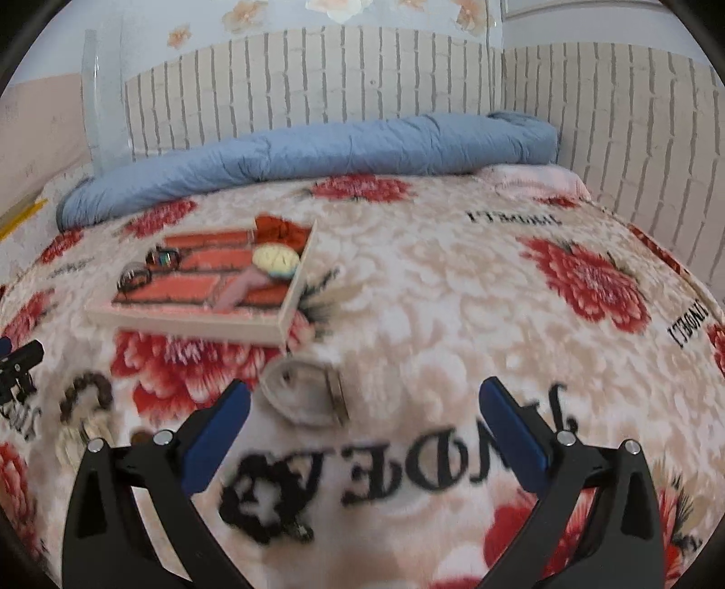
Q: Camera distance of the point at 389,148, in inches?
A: 29.1 inches
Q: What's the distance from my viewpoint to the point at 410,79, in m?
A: 0.942 meters
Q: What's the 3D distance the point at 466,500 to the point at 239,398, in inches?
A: 6.3 inches
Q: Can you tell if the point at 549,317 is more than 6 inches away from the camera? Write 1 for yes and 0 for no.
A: 1
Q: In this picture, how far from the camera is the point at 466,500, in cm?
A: 14.2 centimeters
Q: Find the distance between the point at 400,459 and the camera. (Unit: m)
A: 0.175 meters
